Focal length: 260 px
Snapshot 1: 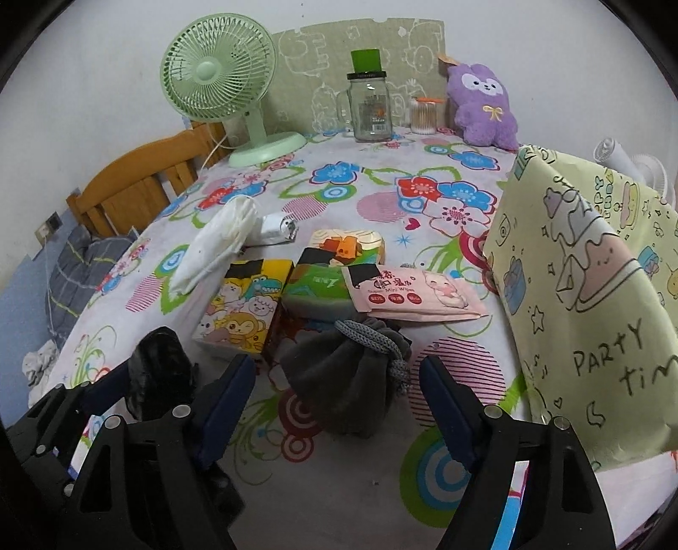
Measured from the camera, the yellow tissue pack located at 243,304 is 15.3cm away.
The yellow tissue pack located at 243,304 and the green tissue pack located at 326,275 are 5.6cm apart.
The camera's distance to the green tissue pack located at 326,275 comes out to 16.7cm.
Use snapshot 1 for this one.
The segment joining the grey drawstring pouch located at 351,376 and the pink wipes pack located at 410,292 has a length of 5.9cm.
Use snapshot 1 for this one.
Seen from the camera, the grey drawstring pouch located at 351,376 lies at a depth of 10.7cm.
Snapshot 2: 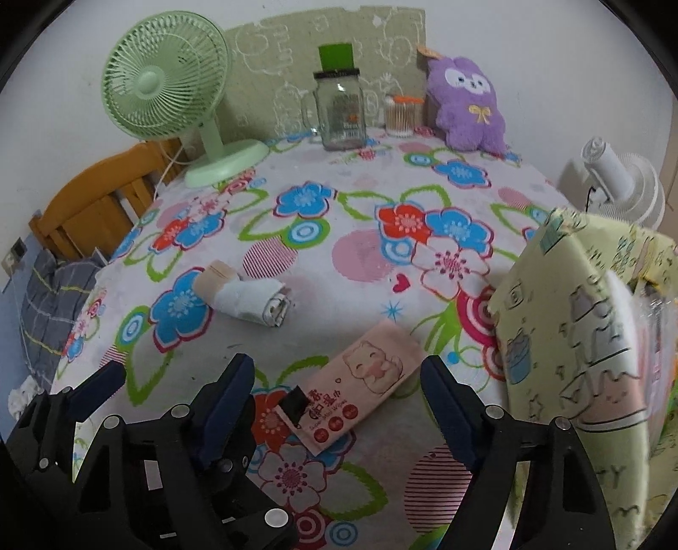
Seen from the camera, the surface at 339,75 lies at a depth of 28.6cm.
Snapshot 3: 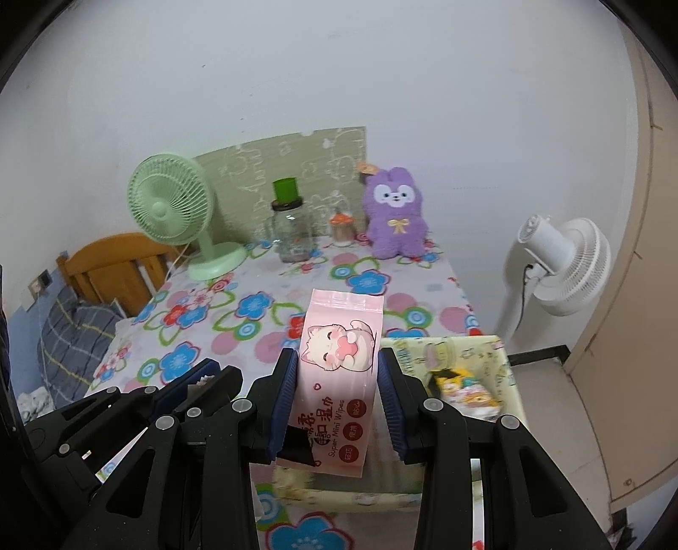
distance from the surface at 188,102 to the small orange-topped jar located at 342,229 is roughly 55.3cm
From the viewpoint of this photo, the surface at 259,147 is 56.2cm away.
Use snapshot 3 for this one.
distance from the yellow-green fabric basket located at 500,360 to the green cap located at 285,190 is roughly 47.9cm
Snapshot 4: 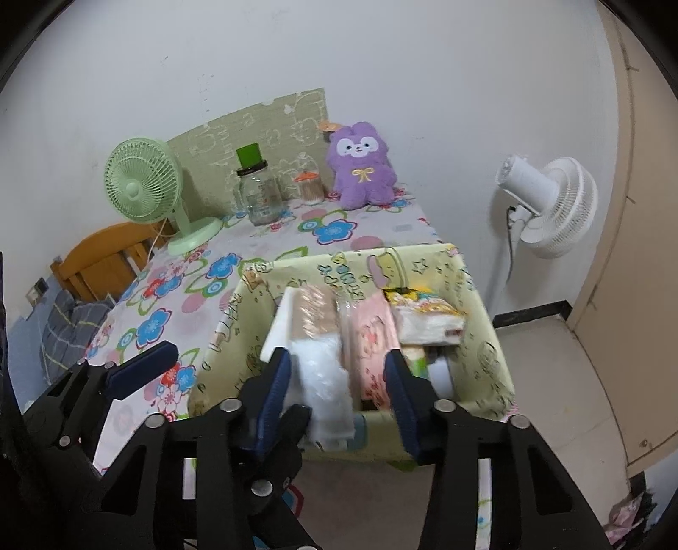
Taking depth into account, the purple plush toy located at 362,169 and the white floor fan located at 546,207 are 45.5cm apart.
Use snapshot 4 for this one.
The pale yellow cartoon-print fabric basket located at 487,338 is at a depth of 13.7cm.
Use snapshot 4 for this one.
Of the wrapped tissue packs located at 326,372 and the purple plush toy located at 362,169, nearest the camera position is the wrapped tissue packs.
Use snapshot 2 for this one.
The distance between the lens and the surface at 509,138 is 44.2cm.
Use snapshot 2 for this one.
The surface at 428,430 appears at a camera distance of 12.7cm.
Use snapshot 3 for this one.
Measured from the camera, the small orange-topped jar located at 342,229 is 59.8cm away.
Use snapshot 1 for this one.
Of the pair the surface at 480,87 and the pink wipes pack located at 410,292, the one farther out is the surface at 480,87.
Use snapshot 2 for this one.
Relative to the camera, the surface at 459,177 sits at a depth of 29.6cm.
